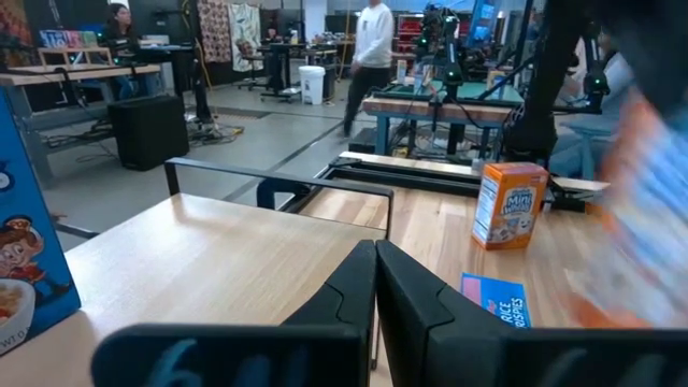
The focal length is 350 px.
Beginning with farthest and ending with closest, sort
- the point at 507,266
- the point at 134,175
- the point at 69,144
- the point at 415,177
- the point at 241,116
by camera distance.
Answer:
1. the point at 241,116
2. the point at 69,144
3. the point at 134,175
4. the point at 415,177
5. the point at 507,266

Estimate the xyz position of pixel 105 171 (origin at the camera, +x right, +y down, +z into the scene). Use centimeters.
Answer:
(-222.3, -23.4, 318.8)

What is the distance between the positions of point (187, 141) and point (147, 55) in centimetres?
103.9

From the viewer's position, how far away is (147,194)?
9.136 feet

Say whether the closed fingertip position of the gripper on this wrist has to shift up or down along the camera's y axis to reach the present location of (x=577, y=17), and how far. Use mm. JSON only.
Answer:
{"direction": "up", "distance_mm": 253}

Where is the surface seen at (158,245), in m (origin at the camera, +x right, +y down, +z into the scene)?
(-0.131, 0.034, 0.241)

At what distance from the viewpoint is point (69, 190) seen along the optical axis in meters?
2.774

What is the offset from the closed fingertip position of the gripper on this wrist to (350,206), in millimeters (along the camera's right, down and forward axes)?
(-2, 0, 532)

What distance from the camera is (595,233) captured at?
1.873 feet

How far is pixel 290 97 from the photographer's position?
6204 mm

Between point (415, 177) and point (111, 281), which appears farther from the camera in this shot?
point (415, 177)

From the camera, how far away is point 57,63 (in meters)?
3.197

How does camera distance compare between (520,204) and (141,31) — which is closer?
(520,204)

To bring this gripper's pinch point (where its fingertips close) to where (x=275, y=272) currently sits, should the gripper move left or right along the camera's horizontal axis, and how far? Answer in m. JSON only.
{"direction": "left", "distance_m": 0.054}

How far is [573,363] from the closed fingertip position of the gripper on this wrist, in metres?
0.075

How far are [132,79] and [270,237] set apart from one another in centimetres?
415.5

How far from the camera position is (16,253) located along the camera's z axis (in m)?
0.155

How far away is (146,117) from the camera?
3232 millimetres

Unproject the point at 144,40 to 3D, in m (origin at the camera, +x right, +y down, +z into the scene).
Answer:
(-2.240, -1.737, 3.825)

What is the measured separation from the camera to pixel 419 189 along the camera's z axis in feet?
2.369

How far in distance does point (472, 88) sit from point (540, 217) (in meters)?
1.691

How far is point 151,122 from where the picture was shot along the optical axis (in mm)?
3281

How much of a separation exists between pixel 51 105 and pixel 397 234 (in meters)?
4.073

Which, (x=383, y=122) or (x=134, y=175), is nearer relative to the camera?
(x=383, y=122)

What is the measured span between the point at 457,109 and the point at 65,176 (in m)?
3.333

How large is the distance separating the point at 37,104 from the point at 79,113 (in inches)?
12.44

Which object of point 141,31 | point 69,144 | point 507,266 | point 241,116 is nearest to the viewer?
point 507,266
